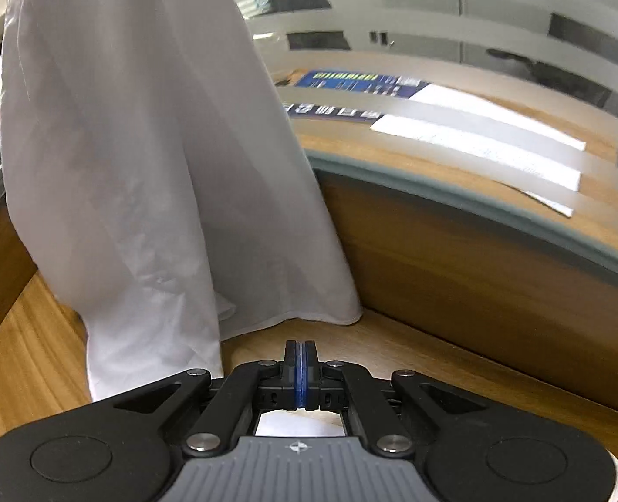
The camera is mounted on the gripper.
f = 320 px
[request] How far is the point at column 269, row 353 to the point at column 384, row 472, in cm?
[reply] 20.9 cm
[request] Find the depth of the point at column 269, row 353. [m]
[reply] 0.245 m
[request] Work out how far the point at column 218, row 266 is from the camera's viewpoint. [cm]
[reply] 22.2 cm
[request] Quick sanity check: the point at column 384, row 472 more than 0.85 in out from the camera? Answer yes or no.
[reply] yes
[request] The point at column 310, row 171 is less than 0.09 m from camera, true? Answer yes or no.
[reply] no
